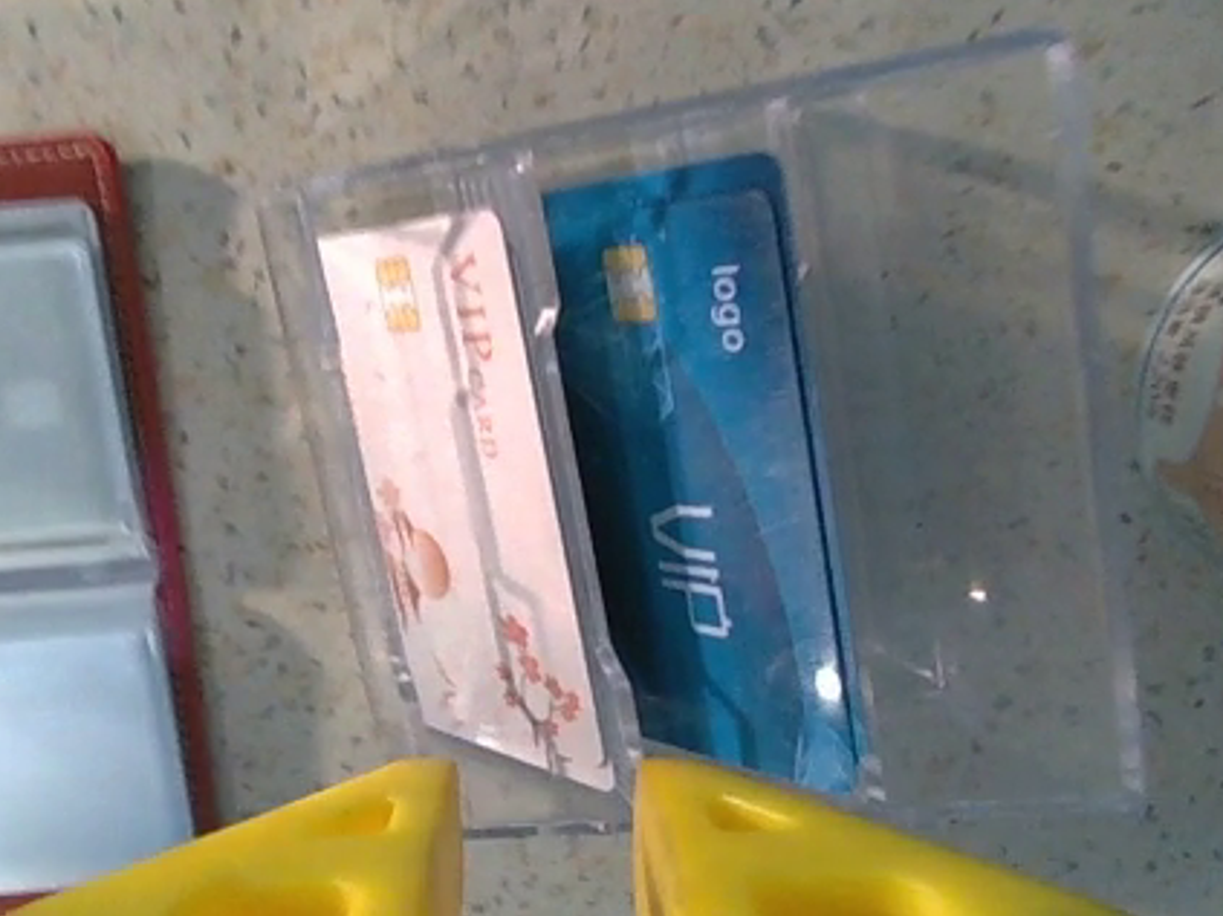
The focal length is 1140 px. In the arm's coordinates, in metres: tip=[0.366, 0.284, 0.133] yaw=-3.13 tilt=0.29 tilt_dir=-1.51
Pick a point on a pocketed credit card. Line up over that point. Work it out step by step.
Pocketed credit card: at (677, 290)
Spot straight below the gripper: (552, 551)
Offset right in the image ≈ 0.018 m
Offset up in the image ≈ 0.037 m
Image right, in the arm's axes = (cos(yaw), sin(yaw)) = (cos(-3.13), sin(-3.13)) = (-1.000, -0.012)
Image up, in the arm's axes = (-sin(yaw), cos(yaw)) = (0.012, -1.000)
Move = offset right × image right + offset up × image up = 0.018 × (-1.000, -0.012) + 0.037 × (0.012, -1.000) = (-0.018, -0.037) m
Goal = tip + move = (0.366, 0.284) + (-0.018, -0.037) = (0.348, 0.247) m
Length of the move = √((-0.018)² + (-0.037)²) = 0.041 m
Lined up before moving (within 0.02 m)? 0.041 ≥ 0.02, so no
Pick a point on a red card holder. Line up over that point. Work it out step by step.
Red card holder: at (73, 166)
Spot straight below the gripper: (552, 551)
Offset right in the image ≈ -0.083 m
Offset up in the image ≈ 0.058 m
Image right, in the arm's axes = (cos(yaw), sin(yaw)) = (cos(-3.13), sin(-3.13)) = (-1.000, -0.012)
Image up, in the arm's axes = (-sin(yaw), cos(yaw)) = (0.012, -1.000)
Move = offset right × image right + offset up × image up = -0.083 × (-1.000, -0.012) + 0.058 × (0.012, -1.000) = (0.084, -0.057) m
Goal = tip + move = (0.366, 0.284) + (0.084, -0.057) = (0.450, 0.227) m
Length of the move = √(0.084² + (-0.057)²) = 0.102 m
Lined up before moving (within 0.02 m)? 0.102 ≥ 0.02, so no
